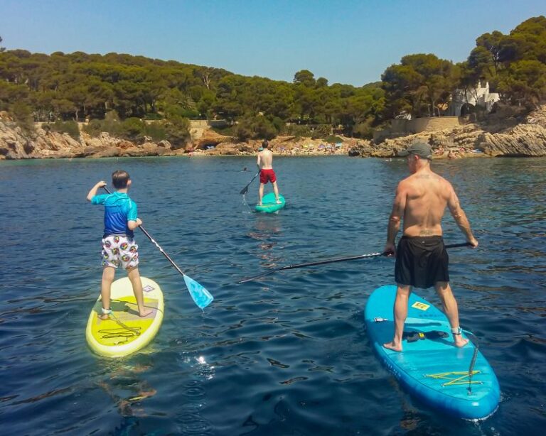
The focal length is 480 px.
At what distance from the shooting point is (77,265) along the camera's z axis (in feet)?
34.6

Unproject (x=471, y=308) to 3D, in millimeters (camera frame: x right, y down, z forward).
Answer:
(3075, 1403, 7422)

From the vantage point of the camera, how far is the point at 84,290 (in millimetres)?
8828

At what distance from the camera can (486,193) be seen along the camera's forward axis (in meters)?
20.7

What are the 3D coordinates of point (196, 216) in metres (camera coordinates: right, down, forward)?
(-2.70, -0.06, 16.94)

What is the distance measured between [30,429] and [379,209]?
14607 mm

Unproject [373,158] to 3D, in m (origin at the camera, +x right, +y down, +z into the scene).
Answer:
(12.16, -7.18, 57.97)

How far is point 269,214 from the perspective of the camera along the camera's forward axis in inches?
652

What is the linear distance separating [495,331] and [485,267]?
11.3 feet

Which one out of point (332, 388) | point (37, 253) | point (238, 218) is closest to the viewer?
point (332, 388)

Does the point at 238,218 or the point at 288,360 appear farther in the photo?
the point at 238,218

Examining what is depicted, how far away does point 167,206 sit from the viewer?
1992 cm

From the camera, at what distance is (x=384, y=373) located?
17.7ft

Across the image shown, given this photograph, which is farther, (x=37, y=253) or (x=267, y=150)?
(x=267, y=150)

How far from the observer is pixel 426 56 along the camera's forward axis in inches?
2822

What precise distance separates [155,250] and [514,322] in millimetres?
8322

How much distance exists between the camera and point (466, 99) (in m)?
70.6

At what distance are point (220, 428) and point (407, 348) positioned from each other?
2.39 m

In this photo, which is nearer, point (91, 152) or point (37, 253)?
point (37, 253)

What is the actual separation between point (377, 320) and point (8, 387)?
451 centimetres

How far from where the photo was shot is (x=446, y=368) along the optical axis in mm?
5082

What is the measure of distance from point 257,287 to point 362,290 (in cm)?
189

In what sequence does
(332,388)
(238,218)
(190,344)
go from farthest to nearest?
1. (238,218)
2. (190,344)
3. (332,388)
